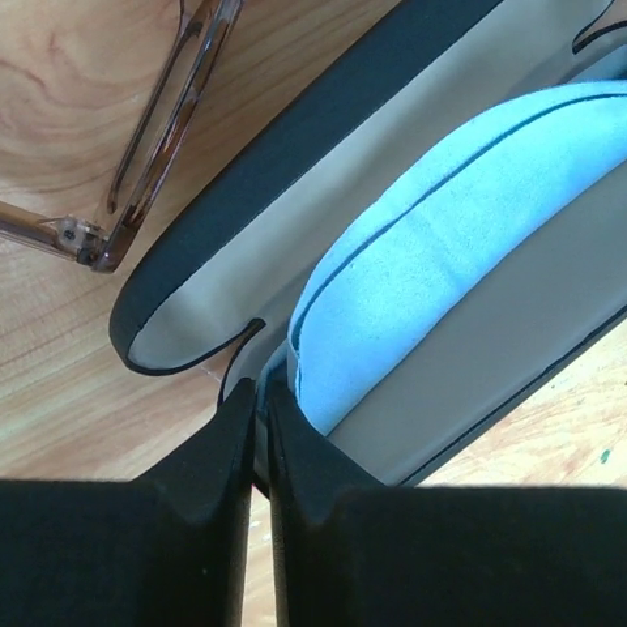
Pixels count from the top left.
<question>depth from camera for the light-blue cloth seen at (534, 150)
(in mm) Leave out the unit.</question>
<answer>141</answer>
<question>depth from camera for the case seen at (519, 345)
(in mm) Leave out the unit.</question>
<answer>134</answer>
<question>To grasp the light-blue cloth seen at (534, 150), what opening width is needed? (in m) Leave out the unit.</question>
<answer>0.034</answer>
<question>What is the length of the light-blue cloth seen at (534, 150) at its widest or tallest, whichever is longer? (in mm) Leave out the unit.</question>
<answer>102</answer>
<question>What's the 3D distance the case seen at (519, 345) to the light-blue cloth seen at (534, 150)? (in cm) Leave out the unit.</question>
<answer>5.0</answer>
